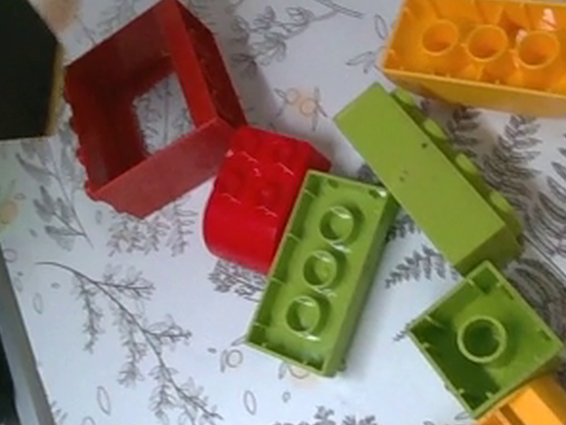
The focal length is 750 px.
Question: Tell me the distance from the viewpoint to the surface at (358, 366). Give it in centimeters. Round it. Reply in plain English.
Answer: Along the camera's viewing axis, the surface at (358, 366) is 25 cm out.

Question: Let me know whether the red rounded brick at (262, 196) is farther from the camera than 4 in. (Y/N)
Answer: Y

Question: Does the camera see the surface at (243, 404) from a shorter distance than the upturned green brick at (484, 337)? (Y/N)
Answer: N

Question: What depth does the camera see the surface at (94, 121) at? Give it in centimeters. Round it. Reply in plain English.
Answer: Relative to the camera, the surface at (94, 121) sits at a depth of 30 cm.

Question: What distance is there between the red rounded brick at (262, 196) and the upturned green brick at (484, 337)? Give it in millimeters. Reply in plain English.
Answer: The 3D distance between the red rounded brick at (262, 196) and the upturned green brick at (484, 337) comes to 88 mm.

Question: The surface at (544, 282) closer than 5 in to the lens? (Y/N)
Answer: N

